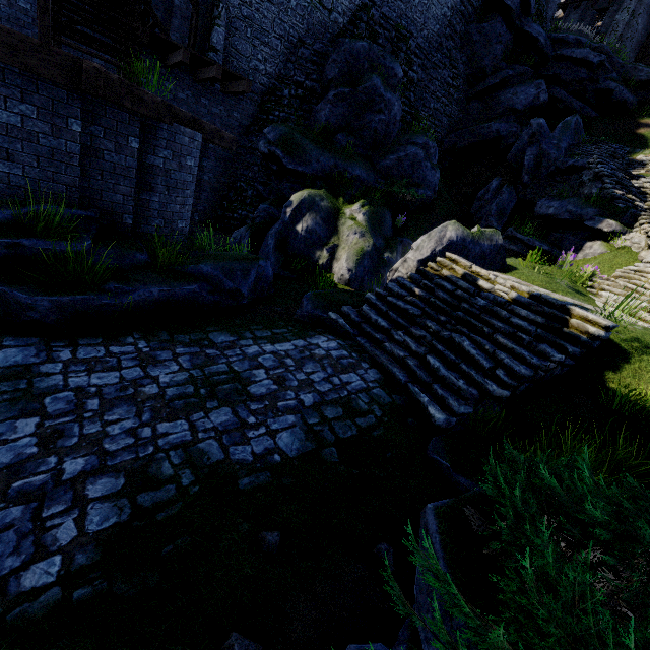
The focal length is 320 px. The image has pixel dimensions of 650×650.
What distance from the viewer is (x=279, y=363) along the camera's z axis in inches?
219

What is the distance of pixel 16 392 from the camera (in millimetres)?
3947

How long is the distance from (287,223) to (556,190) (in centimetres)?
1474

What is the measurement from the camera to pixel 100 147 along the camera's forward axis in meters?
6.13

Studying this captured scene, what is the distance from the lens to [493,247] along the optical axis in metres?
9.68

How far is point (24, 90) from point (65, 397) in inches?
194

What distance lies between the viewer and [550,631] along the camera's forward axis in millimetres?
1319

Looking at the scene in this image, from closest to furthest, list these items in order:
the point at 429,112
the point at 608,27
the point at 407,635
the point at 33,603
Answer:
the point at 33,603 < the point at 407,635 < the point at 429,112 < the point at 608,27

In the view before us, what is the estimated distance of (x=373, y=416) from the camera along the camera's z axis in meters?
4.91

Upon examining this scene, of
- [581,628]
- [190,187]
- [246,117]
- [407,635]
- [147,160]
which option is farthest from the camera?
[246,117]

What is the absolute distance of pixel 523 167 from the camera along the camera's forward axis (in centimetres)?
1911

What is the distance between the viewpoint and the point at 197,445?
3.78 metres

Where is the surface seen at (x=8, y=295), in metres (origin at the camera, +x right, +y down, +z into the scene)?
(-4.58, -0.43, 4.70)

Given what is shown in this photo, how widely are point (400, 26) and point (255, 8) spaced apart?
27.8ft

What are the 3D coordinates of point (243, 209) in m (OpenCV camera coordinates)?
(-4.19, -5.91, 16.67)

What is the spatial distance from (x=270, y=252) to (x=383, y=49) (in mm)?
14936

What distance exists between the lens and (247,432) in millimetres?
4125

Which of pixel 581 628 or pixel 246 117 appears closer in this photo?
pixel 581 628

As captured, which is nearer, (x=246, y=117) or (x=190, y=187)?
(x=190, y=187)

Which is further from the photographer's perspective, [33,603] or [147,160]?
[147,160]

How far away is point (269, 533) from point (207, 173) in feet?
56.1

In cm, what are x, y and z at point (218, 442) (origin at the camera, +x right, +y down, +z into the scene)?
(-127, 141, 389)

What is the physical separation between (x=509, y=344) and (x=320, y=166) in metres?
11.2
